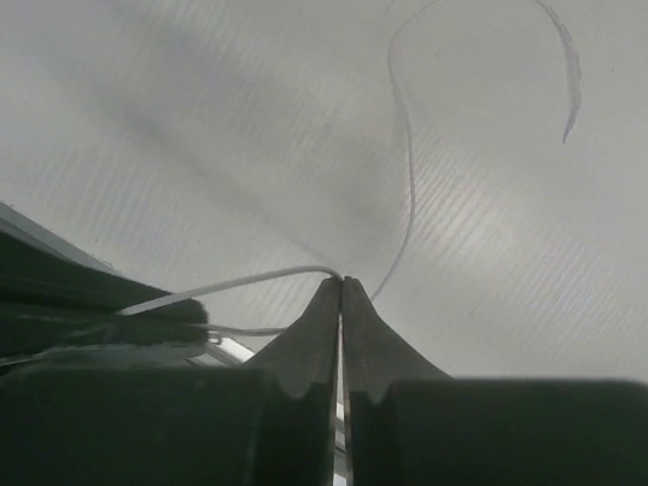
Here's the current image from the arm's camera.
Input: Work out how far the spot at pixel <184, 169> is from the camera's viewpoint. Round it. Answer in a sentence.
Output: Along the camera's viewing axis, the spot at pixel <184, 169> is 26 cm out.
Input: I'd like the distance from the camera to the spot at pixel <200, 109>. Round it. Answer in a sentence.
Output: In this image, the depth of the spot at pixel <200, 109> is roughly 25 cm.
Input: i need the depth for the spot at pixel <301, 147>
Round it. Answer in a sentence.
Output: Measured from the camera, the spot at pixel <301, 147> is 25 cm away.
Input: How far away from the viewer does the spot at pixel <225, 69> sit? Round it. Answer in a sentence.
Output: Seen from the camera, the spot at pixel <225, 69> lies at a depth of 25 cm.
Input: What's the distance from my viewpoint to the spot at pixel <409, 153>? Round it. Answer in a sentence.
Output: Relative to the camera, the spot at pixel <409, 153> sits at a depth of 25 cm.
Input: Give me the depth of the spot at pixel <298, 156>. Round it. Answer in a sentence.
Output: The spot at pixel <298, 156> lies at roughly 25 cm from the camera.
